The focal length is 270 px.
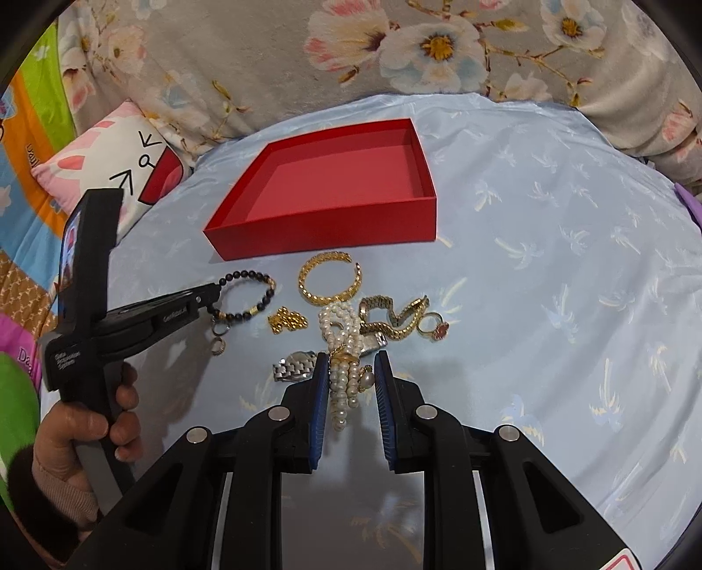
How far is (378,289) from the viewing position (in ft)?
0.753

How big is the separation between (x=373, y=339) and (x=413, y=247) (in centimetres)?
10.6

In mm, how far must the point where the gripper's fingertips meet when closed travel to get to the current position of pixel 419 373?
68

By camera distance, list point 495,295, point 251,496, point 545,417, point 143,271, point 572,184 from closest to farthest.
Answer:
1. point 251,496
2. point 545,417
3. point 495,295
4. point 572,184
5. point 143,271

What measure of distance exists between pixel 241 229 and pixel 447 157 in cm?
29.3

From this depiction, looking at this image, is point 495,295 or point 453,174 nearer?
point 495,295

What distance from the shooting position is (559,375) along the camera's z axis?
0.148m

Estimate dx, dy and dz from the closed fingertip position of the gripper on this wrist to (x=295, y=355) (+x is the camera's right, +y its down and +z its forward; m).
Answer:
(-0.045, 0.010, 0.073)

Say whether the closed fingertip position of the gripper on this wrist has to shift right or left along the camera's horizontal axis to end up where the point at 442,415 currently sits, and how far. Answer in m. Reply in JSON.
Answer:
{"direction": "right", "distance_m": 0.026}

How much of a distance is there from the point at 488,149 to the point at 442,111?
0.480ft

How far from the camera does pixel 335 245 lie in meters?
0.265

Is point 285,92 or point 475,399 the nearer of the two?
point 475,399

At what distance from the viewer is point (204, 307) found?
0.844ft

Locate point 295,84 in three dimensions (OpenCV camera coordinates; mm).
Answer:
(-125, -459, 452)

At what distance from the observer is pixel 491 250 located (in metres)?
0.231

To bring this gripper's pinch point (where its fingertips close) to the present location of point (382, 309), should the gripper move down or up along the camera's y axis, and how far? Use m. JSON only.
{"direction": "up", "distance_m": 0.025}

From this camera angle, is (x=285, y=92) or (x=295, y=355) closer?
(x=295, y=355)

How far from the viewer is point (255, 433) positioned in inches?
2.54

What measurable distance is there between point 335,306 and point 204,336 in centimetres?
16.1

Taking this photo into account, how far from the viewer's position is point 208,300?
219 mm

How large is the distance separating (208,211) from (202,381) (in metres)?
0.307

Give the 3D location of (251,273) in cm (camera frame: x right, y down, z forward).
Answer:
(-10.2, -2.2, 26.2)

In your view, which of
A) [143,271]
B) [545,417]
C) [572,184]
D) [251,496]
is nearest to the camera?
[251,496]

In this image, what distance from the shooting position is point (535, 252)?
0.713ft

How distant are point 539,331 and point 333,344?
0.518 ft

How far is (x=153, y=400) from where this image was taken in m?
0.199

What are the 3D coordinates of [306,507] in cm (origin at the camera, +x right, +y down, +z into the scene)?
(-3.0, 13.6, 13.3)
